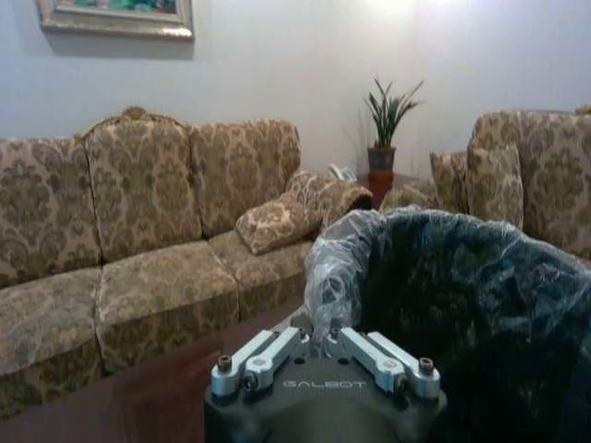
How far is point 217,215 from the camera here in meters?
1.889

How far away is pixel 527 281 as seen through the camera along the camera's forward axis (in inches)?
9.79

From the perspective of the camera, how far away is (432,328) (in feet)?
0.955

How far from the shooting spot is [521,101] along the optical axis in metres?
2.252

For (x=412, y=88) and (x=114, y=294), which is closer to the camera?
(x=114, y=294)

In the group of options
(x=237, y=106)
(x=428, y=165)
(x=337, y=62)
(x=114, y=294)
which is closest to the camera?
(x=114, y=294)

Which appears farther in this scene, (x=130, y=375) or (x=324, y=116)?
(x=324, y=116)

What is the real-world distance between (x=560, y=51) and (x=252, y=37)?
2.118m

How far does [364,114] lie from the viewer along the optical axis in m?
2.867

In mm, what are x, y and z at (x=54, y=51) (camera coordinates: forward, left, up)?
(1662, 1334, 713)

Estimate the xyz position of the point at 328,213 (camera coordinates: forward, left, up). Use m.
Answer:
(1.675, -0.175, 0.041)

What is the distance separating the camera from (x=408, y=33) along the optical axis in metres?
2.970

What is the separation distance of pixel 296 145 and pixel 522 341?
1983mm

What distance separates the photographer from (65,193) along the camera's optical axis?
1.530 metres

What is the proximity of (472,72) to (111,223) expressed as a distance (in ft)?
9.346

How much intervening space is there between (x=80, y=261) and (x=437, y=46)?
3.078 metres

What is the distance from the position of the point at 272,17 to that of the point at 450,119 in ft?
5.825

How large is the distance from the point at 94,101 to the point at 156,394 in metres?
1.577

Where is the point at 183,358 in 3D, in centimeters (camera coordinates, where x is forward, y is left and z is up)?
(88.4, 33.4, -30.0)

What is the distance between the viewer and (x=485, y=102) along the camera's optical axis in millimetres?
2502

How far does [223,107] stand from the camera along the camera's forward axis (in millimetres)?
2177

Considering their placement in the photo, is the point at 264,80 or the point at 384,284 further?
the point at 264,80

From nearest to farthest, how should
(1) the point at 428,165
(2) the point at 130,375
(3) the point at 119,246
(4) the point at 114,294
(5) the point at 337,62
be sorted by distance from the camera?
(2) the point at 130,375 → (4) the point at 114,294 → (3) the point at 119,246 → (5) the point at 337,62 → (1) the point at 428,165
